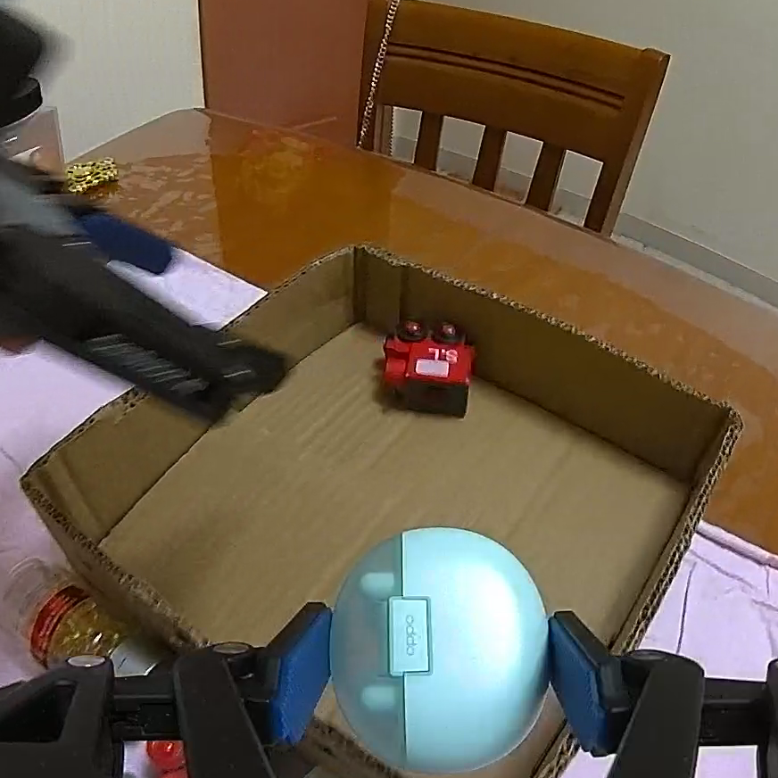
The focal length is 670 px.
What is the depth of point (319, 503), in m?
0.335
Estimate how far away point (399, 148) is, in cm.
233.5
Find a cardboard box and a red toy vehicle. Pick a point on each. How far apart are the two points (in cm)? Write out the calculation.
Cardboard box: pixel (580, 458), depth ≈ 37.1 cm
Red toy vehicle: pixel (426, 361), depth ≈ 36.5 cm
Difference across the image ≈ 10.2 cm
Depth difference = 37.1 - 36.5 = 0.6 cm
Distance = √(difference across the image² + depth difference²) = √(10.2² + 0.6²) = 10.2 cm
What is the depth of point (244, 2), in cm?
137.3
